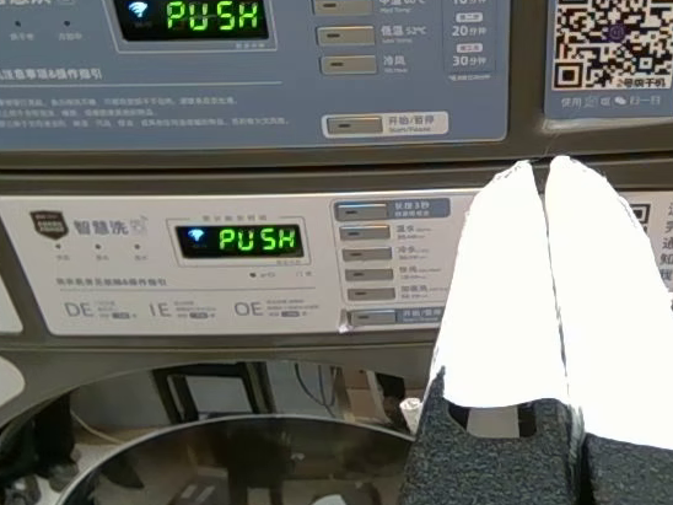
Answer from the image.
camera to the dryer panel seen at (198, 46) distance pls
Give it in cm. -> 39.5 cm or so.
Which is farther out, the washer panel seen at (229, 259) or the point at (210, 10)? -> The washer panel seen at (229, 259) is further.
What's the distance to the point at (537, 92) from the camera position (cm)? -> That's 39.4 cm.
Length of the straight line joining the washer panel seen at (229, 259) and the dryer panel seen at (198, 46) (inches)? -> It comes to 5.2 in.
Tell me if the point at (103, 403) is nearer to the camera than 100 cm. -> yes
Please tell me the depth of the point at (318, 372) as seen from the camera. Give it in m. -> Close to 0.549 m.
